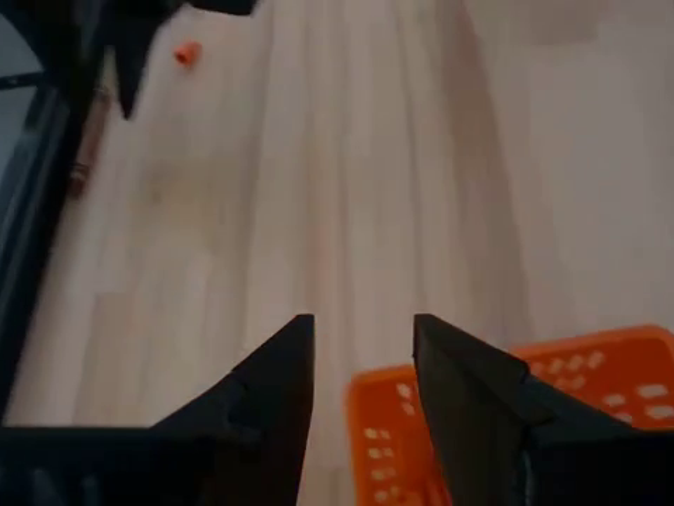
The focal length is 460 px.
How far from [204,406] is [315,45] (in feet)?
0.982

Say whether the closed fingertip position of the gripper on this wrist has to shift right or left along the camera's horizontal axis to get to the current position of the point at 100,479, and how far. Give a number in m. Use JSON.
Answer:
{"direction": "left", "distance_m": 0.027}

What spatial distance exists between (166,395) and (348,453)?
0.097m

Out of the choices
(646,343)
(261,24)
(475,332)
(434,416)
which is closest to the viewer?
(434,416)

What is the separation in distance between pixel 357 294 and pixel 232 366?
73mm

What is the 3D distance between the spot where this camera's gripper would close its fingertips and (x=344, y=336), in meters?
0.120

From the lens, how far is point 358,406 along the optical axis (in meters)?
0.161

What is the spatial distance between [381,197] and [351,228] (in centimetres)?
2.5

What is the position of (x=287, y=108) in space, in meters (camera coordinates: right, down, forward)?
(-0.032, -0.093, 0.294)

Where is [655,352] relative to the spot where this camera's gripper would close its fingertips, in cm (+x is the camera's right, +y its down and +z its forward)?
(9.8, 1.3, 4.2)

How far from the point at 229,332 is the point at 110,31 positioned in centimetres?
16.6

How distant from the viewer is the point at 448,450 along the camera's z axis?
0.279ft

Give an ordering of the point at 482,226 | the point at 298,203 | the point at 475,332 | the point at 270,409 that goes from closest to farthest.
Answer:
the point at 270,409 < the point at 475,332 < the point at 482,226 < the point at 298,203

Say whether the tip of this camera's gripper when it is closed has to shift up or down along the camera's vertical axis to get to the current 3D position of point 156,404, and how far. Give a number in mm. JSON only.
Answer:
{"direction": "down", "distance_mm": 57}

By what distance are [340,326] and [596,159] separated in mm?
162

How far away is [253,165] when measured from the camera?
0.919 feet

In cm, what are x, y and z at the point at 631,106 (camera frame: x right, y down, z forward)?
(16.3, -8.1, 25.2)

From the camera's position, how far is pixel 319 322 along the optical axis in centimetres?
23.2

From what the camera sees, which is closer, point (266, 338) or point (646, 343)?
point (646, 343)

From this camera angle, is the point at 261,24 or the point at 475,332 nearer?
the point at 475,332

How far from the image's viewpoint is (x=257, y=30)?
330mm

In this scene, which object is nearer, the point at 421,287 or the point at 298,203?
the point at 421,287

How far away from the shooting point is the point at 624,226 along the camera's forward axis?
0.226 metres

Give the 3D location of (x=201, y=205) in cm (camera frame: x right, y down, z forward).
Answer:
(-8.2, -2.8, 27.4)

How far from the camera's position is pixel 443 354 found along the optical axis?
0.086 m

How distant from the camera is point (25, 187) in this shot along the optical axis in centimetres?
27.9

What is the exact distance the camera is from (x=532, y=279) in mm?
223
